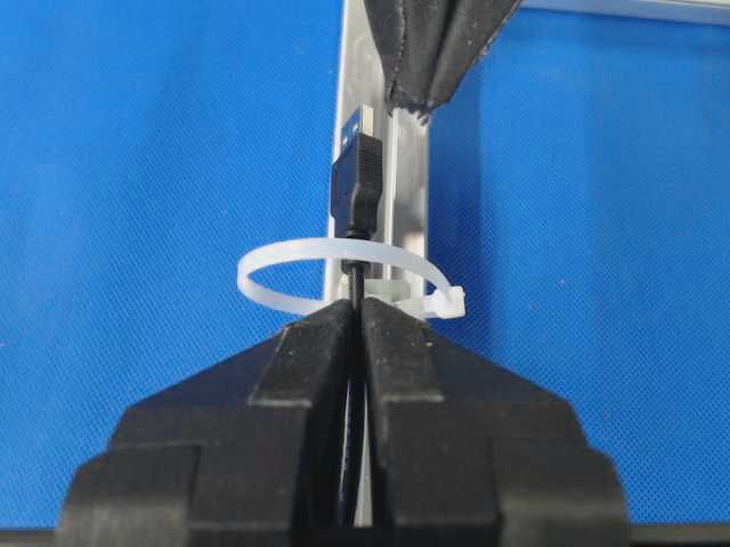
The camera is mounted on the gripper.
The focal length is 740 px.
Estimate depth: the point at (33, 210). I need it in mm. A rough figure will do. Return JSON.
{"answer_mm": 239}
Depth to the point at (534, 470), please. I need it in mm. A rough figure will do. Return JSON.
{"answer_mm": 80}
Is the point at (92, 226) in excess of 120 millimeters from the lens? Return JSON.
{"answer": true}
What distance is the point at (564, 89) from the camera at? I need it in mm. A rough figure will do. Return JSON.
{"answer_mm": 270}
